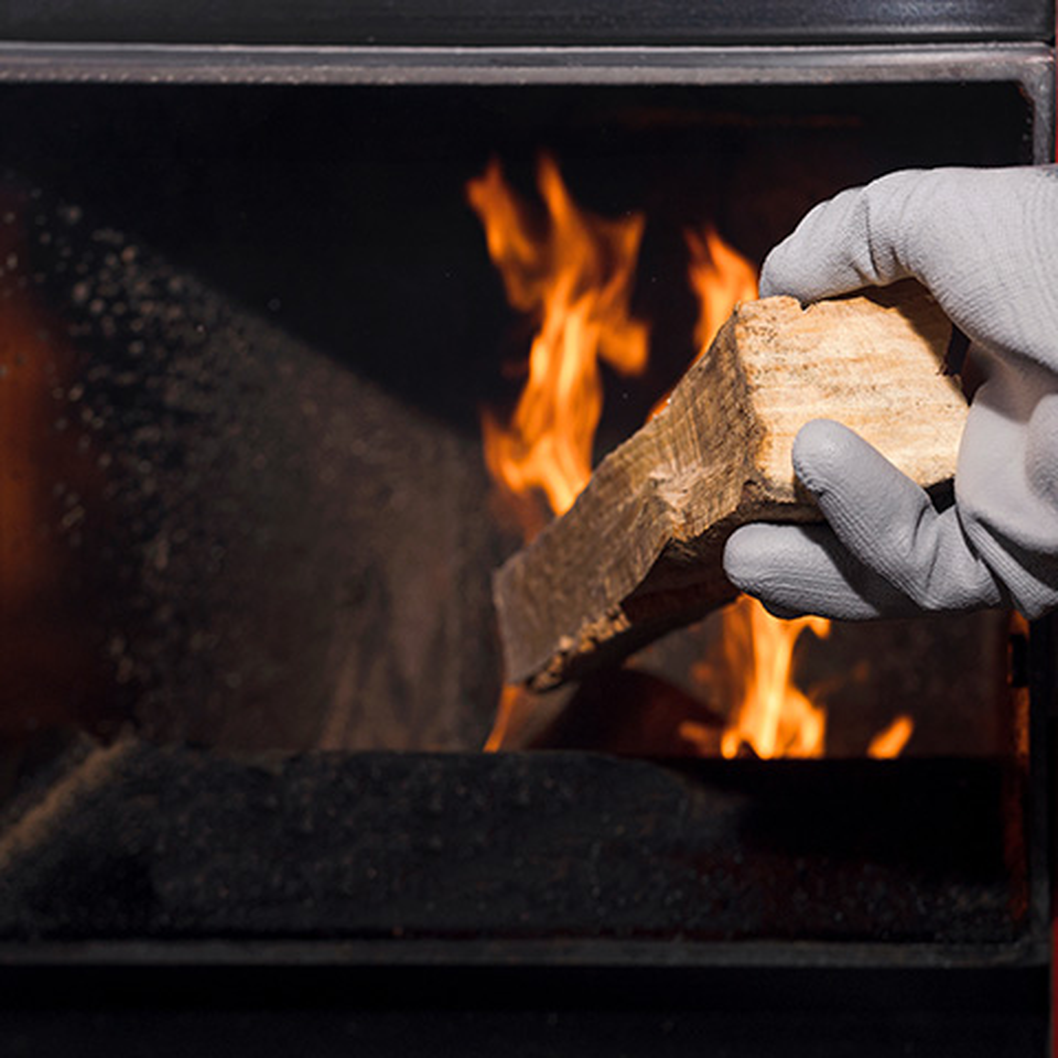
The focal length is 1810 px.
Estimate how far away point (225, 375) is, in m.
0.897
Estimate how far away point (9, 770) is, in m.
0.797
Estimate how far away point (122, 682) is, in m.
0.896
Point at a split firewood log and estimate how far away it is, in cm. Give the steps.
Position in the image: (724, 472)
Endpoints: (508, 649), (935, 305)
Size in pixels = √((935 - 508)² + (649 - 305)²) = 548 px
Real size ≈ 19.0 cm
Distance from the camera = focal length · real size / size in pixels = 1810 · 19.0 / 548 = 62.8 cm
